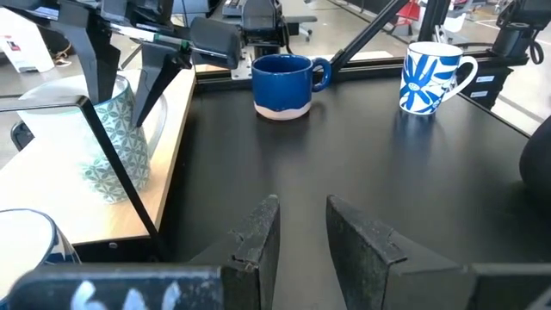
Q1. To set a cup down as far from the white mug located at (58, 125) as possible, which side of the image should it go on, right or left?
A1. right

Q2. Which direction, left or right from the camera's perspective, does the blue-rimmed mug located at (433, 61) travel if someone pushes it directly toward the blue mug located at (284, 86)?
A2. left

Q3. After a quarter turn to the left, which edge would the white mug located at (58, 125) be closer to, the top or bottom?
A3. bottom

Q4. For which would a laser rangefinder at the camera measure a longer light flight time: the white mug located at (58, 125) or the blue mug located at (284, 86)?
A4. the blue mug

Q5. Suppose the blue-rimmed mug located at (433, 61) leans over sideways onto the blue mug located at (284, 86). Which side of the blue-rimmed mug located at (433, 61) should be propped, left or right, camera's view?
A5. left

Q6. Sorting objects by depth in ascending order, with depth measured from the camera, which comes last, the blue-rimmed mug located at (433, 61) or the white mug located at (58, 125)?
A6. the blue-rimmed mug

